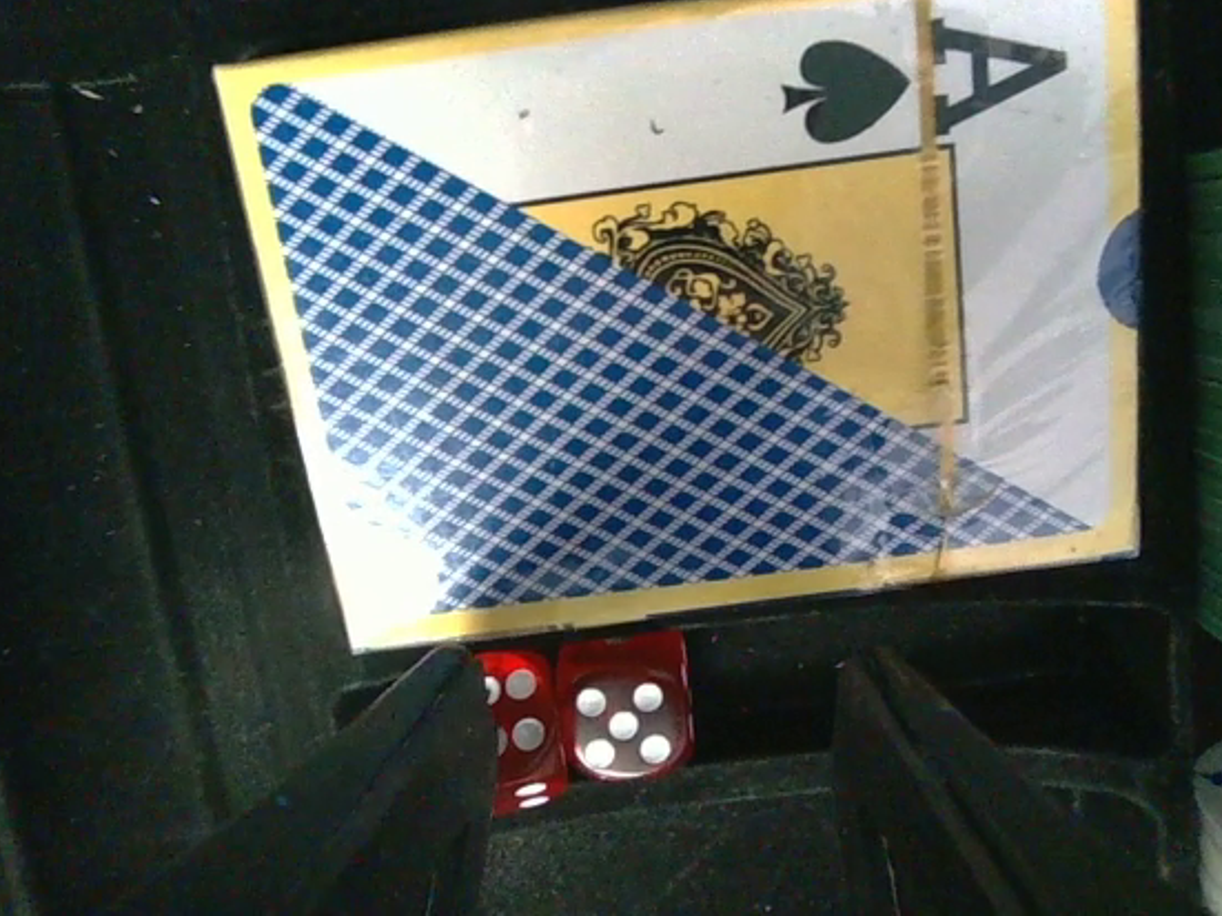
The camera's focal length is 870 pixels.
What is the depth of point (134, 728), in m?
0.123
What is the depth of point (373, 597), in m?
0.096
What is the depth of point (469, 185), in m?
0.087
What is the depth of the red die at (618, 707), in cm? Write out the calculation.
Actual size ~ 1.5 cm
Opposite edges: (562, 713), (688, 701)
Size in pixels = sqrt((688 - 562)**2 + (713 - 701)**2) = 127 px
Distance = focal length * actual size / size in pixels = 870 * 1.5 / 127 = 10.3 cm
